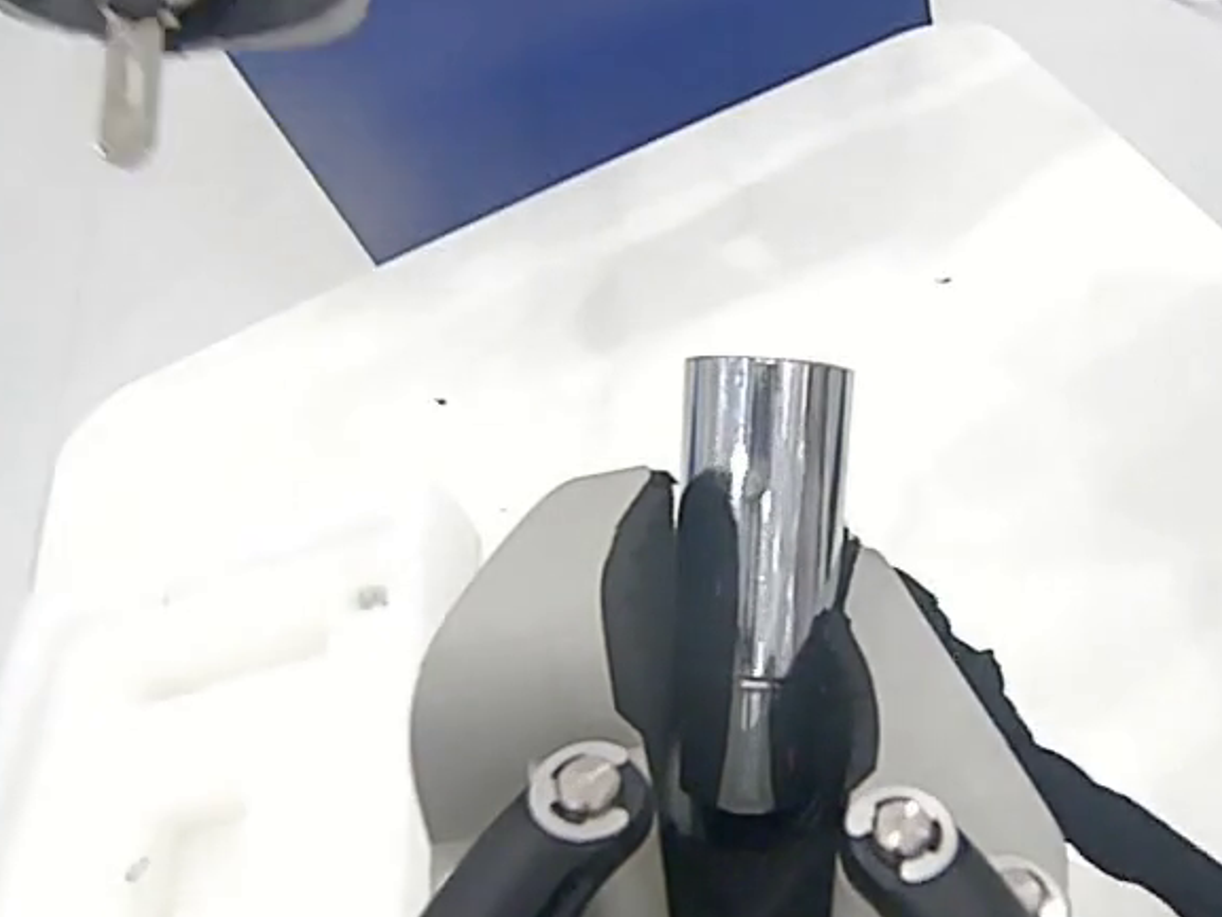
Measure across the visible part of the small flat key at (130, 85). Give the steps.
Actual span ≈ 2.1 cm
Edge pixels: (122, 168), (137, 23)
Span in the image = √((137 - 122)² + (168 - 23)²) = 146 px
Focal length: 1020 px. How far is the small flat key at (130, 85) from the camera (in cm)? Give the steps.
Depth = focal length · actual span / span in the image = 1020 · 2.1 / 146 = 14.7 cm
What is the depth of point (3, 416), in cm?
178.3
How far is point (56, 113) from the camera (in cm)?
251.3
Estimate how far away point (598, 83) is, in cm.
62.5
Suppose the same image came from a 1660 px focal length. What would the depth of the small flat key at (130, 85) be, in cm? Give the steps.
Depth = focal length · actual span / span in the image = 1660 · 2.1 / 146 = 23.9 cm
